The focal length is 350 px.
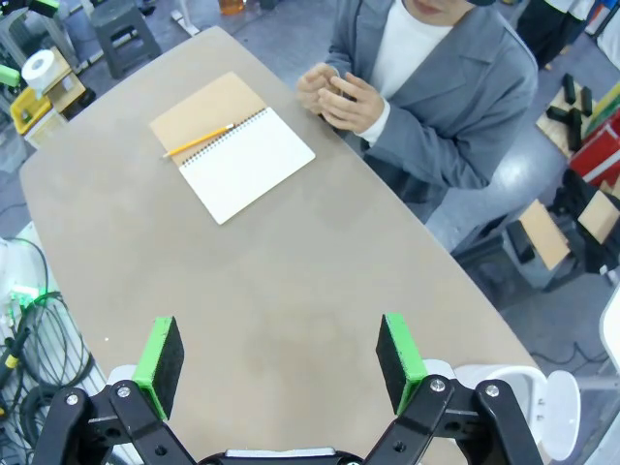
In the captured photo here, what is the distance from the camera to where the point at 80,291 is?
0.538 m

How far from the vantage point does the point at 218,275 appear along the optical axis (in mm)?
553

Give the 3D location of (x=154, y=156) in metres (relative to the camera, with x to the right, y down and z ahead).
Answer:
(-0.298, -0.160, 0.617)

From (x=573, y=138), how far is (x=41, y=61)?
10.186 feet

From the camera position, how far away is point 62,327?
645mm

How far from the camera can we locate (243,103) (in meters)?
0.652

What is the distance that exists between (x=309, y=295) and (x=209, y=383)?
0.211 m

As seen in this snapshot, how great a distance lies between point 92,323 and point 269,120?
49.3 cm

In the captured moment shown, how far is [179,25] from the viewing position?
74.27 inches

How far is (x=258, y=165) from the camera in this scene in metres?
0.609

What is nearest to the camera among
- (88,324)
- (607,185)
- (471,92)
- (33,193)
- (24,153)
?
(471,92)

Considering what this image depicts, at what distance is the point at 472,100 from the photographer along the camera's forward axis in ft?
1.576

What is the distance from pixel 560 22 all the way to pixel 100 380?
6.871ft

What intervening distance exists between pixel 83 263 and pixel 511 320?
1615 mm

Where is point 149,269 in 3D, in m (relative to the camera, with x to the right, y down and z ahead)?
(-0.272, 0.051, 0.553)

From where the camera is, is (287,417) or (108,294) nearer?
(287,417)

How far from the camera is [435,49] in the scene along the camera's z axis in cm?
45.9

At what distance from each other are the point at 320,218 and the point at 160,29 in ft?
7.004

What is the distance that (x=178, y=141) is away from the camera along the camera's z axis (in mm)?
626

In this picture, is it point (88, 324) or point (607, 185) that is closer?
point (88, 324)

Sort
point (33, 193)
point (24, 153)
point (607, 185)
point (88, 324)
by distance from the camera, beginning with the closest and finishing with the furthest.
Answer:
1. point (88, 324)
2. point (33, 193)
3. point (607, 185)
4. point (24, 153)

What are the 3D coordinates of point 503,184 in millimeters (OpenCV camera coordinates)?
(999, -286, 1621)

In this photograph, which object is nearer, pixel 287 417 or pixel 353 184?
pixel 287 417
